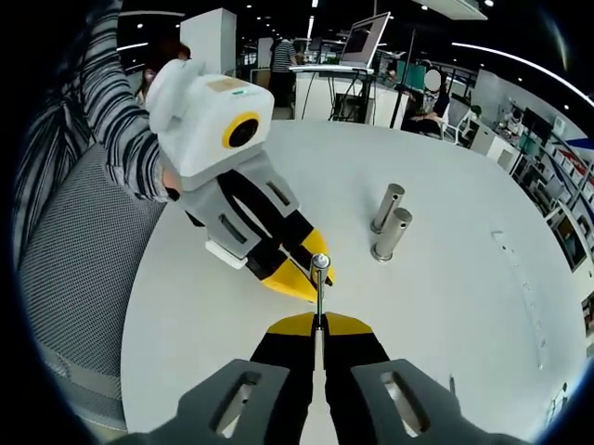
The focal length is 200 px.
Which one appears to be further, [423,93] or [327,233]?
[423,93]

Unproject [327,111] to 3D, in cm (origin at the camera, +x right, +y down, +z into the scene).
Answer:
(18.9, -120.5, 179.8)

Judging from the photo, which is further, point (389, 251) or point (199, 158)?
point (389, 251)

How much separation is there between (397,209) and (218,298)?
7.71 inches

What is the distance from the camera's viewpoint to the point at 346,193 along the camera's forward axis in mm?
292

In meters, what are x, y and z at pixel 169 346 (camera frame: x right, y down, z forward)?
(-0.137, 0.117, 0.128)

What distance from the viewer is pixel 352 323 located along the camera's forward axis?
0.307 ft

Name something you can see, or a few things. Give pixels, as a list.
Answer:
- cotter pin [319, 304]

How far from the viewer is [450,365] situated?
0.12 m

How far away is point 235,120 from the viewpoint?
3.61 inches

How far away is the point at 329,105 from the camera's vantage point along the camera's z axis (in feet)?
5.71

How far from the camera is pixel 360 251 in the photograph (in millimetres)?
221

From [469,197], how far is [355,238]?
0.33 m

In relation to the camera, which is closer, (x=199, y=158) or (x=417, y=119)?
(x=199, y=158)

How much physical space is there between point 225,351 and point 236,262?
0.09m

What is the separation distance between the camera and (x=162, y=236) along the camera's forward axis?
0.21 meters

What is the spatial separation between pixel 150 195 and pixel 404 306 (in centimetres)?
27.2

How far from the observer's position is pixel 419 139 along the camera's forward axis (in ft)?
1.70
